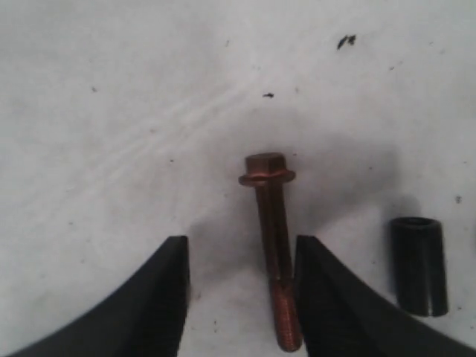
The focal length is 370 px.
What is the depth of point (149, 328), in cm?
7.3
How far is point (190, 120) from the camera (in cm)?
13.7
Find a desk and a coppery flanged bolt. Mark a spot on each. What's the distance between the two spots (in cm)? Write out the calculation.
Desk: pixel (112, 111), depth ≈ 13.2 cm
Coppery flanged bolt: pixel (271, 224), depth ≈ 13.1 cm
Difference across the image ≈ 7.0 cm
Depth difference = 13.2 − 13.1 = 0.1 cm
Straight-line distance = √(difference across the image² + depth difference²) = √(7.0² + 0.1²) = 7.0 cm
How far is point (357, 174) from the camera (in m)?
0.147
